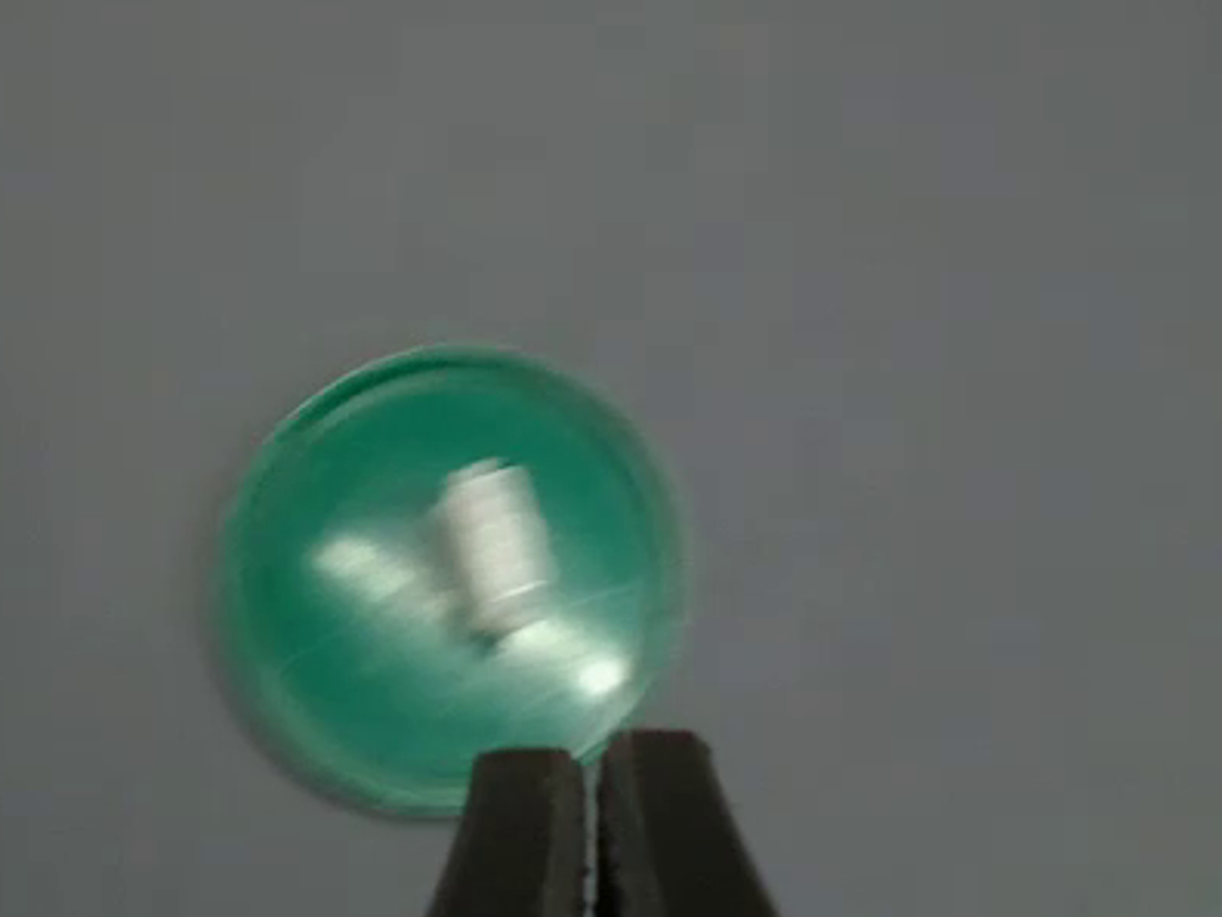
Where should a highlight box go to cover the green lid, left or right?
A. right
B. left
B
In standard image coordinates, is the x value of the green lid greater than half the image width?
A. no
B. yes
A
